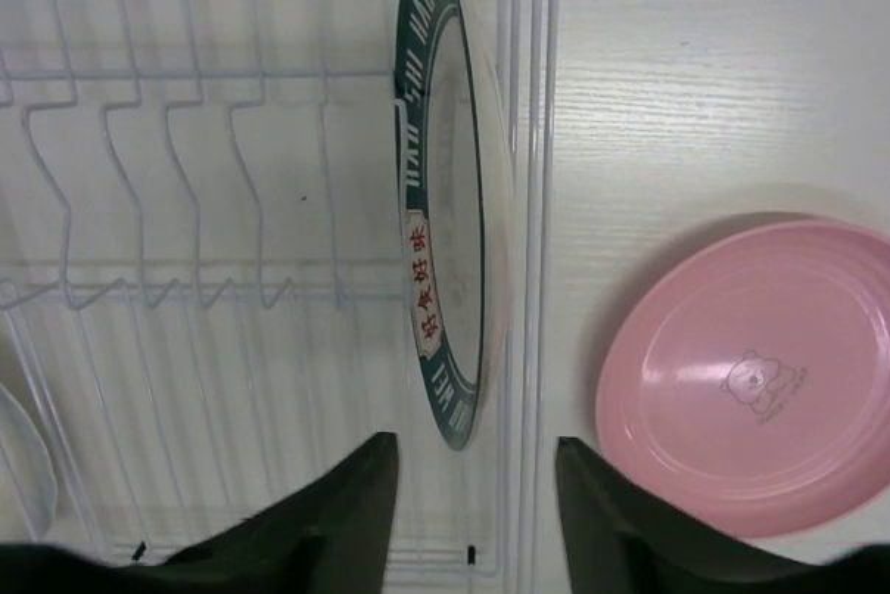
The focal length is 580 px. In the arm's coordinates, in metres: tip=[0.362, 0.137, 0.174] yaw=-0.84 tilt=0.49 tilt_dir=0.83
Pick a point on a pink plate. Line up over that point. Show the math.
Pink plate: at (771, 391)
Going straight down, the gripper lands at: (491, 278)
Offset right in the image ≈ 0.169 m
Offset up in the image ≈ -0.069 m
Image right, in the arm's axes = (cos(yaw), sin(yaw)) = (cos(-0.84), sin(-0.84)) = (0.667, -0.745)
Image up, in the arm's axes = (-sin(yaw), cos(yaw)) = (0.745, 0.667)
Move = offset right × image right + offset up × image up = 0.169 × (0.667, -0.745) + (-0.069) × (0.745, 0.667) = (0.061, -0.172) m
New position = tip + move = (0.362, 0.137) + (0.061, -0.172) = (0.423, -0.035) m
Length of the move = √(0.061² + (-0.172)²) = 0.182 m
Lined up before the move (within 0.02 m)? 0.182 ≥ 0.02, so no
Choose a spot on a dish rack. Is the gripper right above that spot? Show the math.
Dish rack: at (204, 345)
Going straight down, the gripper lands at: (491, 278)
Offset right in the image ≈ -0.173 m
Offset up in the image ≈ -0.042 m
Image right, in the arm's axes = (cos(yaw), sin(yaw)) = (cos(-0.84), sin(-0.84)) = (0.667, -0.745)
Image up, in the arm's axes = (-sin(yaw), cos(yaw)) = (0.745, 0.667)
Move = offset right × image right + offset up × image up = -0.173 × (0.667, -0.745) + (-0.042) × (0.745, 0.667) = (-0.147, 0.101) m
New position = tip + move = (0.362, 0.137) + (-0.147, 0.101) = (0.215, 0.238) m
Length of the move = √((-0.147)² + 0.101²) = 0.178 m
Lined up (within 0.02 m)? 0.178 ≥ 0.02, so no
